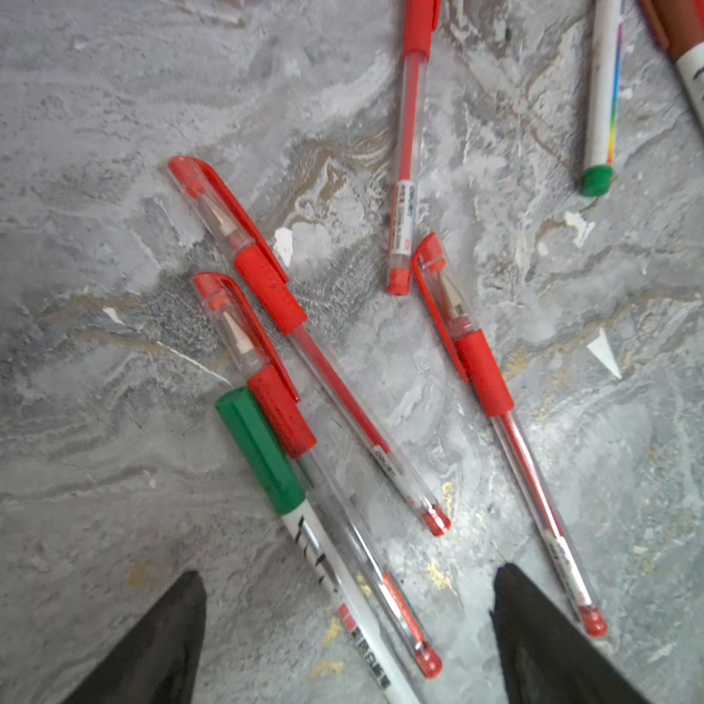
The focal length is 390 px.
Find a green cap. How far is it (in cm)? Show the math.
Location: (261, 450)
Edges: (228, 391), (295, 507)
Size in pixels = sqrt((295 - 228)**2 + (507 - 391)**2) = 134 px
Real size ~ 4.1 cm
Depth = focal length * real size / size in pixels = 390 * 4.1 / 134 = 11.9 cm
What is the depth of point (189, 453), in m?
0.13
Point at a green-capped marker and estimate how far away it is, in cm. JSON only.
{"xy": [327, 567], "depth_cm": 12.9}
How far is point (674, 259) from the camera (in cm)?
16.5
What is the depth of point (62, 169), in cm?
13.0
